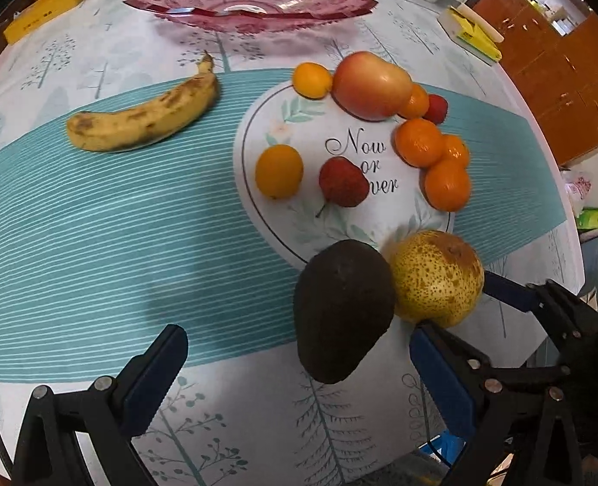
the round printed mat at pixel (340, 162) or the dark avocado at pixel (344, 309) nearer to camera the dark avocado
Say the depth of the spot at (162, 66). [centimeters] 18.4 centimeters
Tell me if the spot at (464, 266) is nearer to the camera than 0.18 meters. yes
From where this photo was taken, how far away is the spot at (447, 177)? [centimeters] 18.3 centimeters
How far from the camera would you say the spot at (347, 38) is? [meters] 0.253 meters
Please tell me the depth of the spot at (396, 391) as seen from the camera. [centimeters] 16.8 centimeters
